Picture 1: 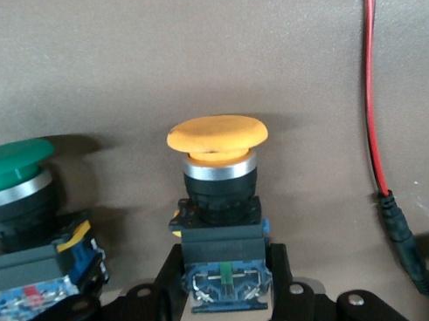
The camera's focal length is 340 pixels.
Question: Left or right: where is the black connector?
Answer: right

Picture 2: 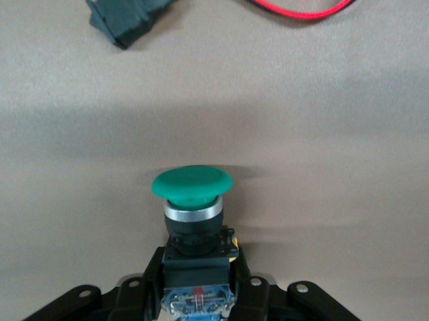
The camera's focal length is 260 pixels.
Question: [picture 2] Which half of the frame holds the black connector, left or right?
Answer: left

